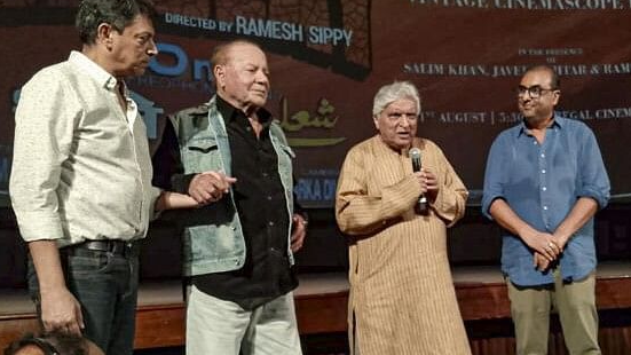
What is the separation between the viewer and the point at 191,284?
2.20 meters

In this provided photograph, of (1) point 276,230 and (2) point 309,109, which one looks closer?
(1) point 276,230

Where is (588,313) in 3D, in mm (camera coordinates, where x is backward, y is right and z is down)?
(-2836, 899, 448)

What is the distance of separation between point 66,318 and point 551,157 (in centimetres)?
185

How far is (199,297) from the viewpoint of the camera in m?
2.17

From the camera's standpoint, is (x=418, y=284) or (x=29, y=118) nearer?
(x=29, y=118)

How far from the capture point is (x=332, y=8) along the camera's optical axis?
4060 mm

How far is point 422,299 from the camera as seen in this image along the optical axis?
103 inches

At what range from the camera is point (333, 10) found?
13.3 ft

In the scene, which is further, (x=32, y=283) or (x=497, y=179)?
(x=497, y=179)

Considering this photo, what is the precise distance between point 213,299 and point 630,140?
3050 mm

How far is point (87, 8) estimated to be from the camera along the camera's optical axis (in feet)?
5.99

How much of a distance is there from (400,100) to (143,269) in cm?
167

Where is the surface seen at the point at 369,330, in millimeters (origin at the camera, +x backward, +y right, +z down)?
(-2666, 167, 473)

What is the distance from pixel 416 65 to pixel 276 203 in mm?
2158

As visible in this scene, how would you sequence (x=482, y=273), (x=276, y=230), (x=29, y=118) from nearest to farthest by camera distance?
(x=29, y=118) → (x=276, y=230) → (x=482, y=273)

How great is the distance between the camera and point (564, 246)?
284cm

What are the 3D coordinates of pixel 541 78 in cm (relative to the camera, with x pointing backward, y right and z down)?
(-293, 77, -34)

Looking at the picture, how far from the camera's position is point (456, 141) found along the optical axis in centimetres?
427

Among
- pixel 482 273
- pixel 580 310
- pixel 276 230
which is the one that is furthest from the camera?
pixel 482 273

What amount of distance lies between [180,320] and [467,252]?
81.2 inches

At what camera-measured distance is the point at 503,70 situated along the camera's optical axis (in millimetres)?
4360

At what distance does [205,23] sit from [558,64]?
1.85 m
